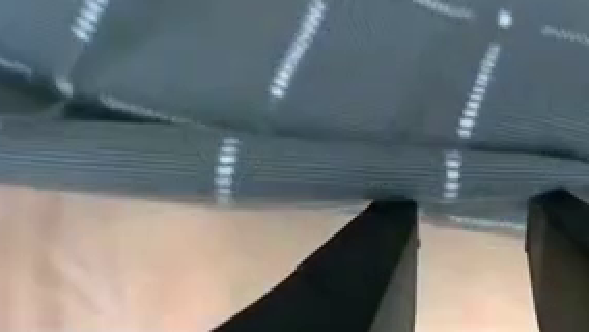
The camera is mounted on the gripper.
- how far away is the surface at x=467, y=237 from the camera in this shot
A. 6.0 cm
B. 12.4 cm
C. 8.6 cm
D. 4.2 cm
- B
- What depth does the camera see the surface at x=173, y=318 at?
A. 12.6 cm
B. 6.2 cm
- A
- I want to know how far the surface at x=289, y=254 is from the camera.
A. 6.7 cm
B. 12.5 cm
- B
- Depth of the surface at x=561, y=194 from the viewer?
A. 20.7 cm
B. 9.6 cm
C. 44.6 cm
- B
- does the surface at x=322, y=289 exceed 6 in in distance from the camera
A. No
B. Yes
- A
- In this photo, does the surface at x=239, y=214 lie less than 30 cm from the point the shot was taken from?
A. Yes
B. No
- A
